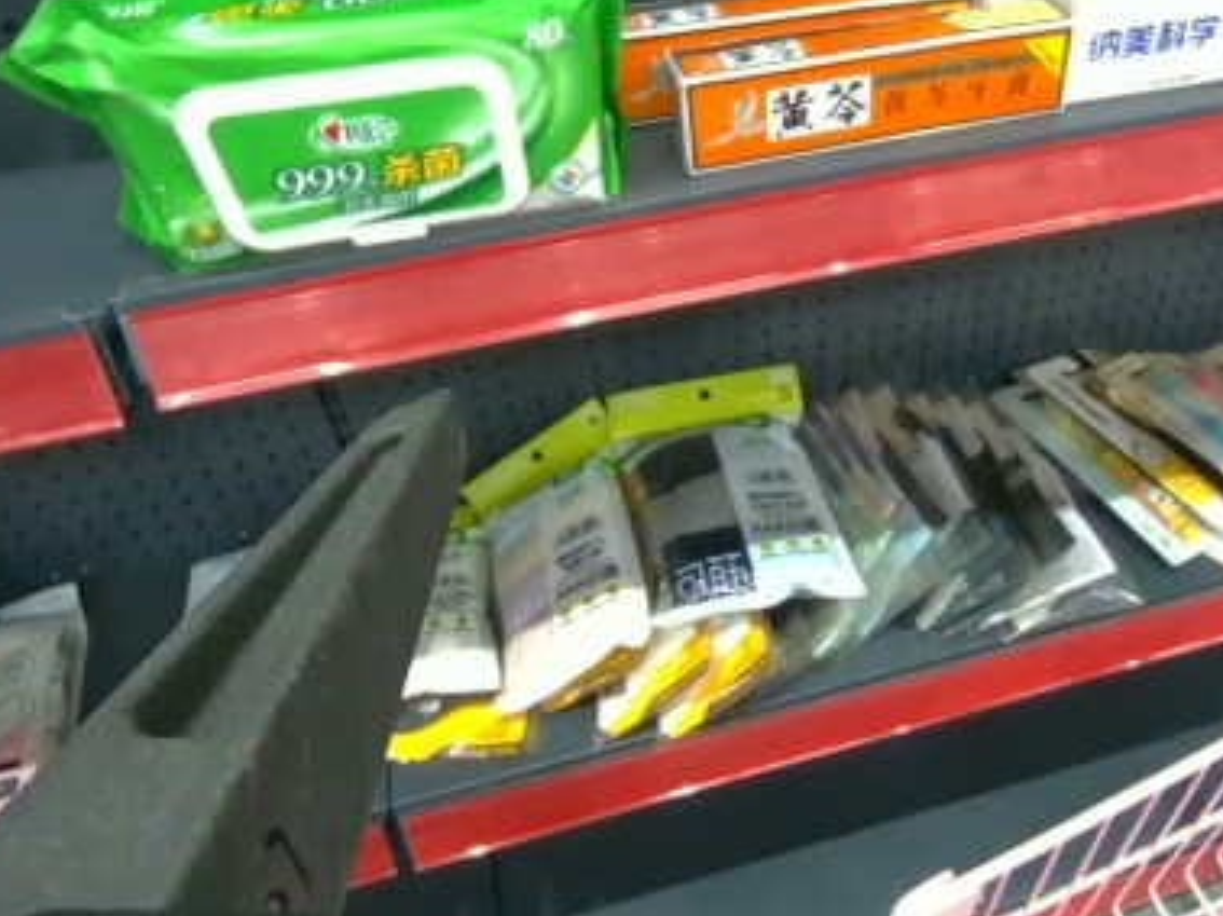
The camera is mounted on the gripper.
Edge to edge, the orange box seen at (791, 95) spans 48 mm.
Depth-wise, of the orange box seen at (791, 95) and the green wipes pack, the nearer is the green wipes pack.
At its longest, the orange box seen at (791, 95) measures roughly 176 mm.
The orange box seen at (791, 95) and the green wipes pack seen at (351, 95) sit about 178 mm from each other.
